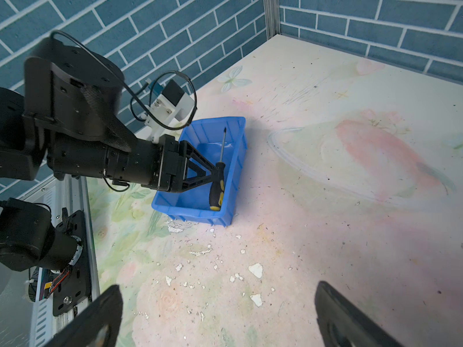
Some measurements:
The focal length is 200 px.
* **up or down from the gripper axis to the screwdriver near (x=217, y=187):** down
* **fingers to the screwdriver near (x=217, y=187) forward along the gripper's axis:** 0.208 m
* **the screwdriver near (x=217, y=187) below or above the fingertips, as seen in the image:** above
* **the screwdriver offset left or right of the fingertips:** right: 0.008 m
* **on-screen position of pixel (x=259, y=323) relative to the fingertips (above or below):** below
